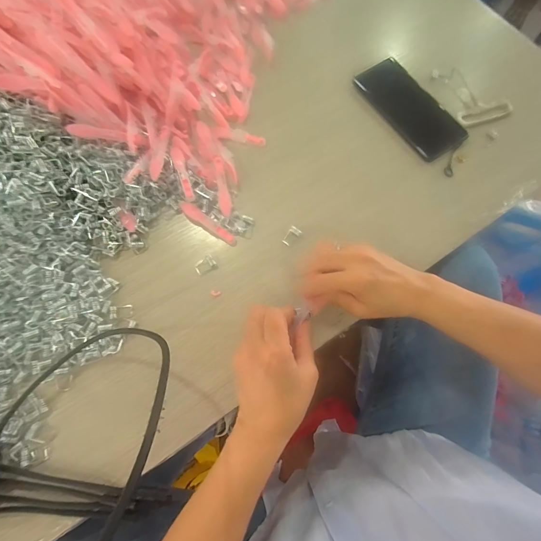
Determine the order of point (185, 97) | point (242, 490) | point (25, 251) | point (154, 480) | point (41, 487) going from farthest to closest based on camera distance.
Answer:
point (154, 480), point (185, 97), point (25, 251), point (41, 487), point (242, 490)

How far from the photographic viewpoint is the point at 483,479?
22.1cm

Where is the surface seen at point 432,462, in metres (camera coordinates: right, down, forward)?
(0.146, 0.172, 0.260)

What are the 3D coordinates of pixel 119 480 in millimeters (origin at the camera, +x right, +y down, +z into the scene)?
(-138, 195, 288)

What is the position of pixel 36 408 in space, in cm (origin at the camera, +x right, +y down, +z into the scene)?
(-22.7, 13.5, 31.1)

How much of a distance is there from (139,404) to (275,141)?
0.344m

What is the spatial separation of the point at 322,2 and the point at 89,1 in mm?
330

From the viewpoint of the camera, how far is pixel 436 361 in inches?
13.87

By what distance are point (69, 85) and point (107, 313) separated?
25.7 cm

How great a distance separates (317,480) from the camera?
0.338 m

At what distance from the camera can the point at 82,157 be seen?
1.211ft

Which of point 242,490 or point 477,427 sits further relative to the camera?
point 477,427

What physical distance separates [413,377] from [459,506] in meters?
0.185

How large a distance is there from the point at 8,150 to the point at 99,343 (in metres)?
0.231

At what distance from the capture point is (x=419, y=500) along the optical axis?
218 mm

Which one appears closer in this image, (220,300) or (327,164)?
(220,300)

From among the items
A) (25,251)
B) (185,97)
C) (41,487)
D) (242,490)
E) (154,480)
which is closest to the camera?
(242,490)

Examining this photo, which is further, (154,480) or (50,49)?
(154,480)

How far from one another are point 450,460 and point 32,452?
38.7 centimetres

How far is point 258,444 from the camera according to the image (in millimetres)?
239

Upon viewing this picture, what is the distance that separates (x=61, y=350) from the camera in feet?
1.062

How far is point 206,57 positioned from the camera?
44.2 cm

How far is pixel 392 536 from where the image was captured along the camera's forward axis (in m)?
0.221
